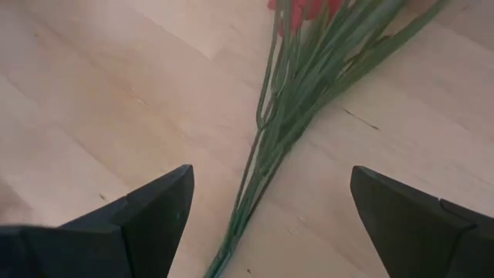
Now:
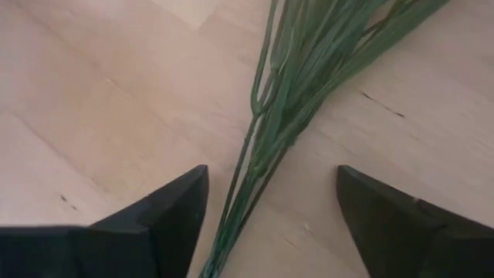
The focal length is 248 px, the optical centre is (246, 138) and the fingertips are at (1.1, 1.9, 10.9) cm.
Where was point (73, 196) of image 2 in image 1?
[110, 195]
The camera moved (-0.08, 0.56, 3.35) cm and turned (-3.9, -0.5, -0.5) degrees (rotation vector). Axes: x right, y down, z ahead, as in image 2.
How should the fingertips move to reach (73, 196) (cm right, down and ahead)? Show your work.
In image 1: (110, 195)
Lens distortion: small
Corrected for the turn = (110, 195) rotated by (3.9, 0.5, 0.5) degrees = (114, 176)
Disparity in x = 114 − 73 = 41 px
Pixels from centre = 114 − 246 = -132 px
Depth = (focal length × move right − pixels from centre × move ahead) / disparity = (248 × (-0.08) − (-132) × 3.35) / 41 = (-19.84 − (-442.2)) / 41 = 422.36 / 41 = 10.3 cm
Right of the camera = (x − centre x) × depth / focal length = (73 − 246) × 10.3 / 248 = -7.2 cm
Down from the camera = (y − centre y) × depth / focal length = (196 − 138) × 10.3 / 248 = 2.4 cm
Offset = (right, down, depth) − fingertips = (-7.2, 2.4, 10.3) − (1.1, 1.9, 10.9) = (-8.3, 0.5, -0.6) cm
Would closing now pinch that exact spot? no
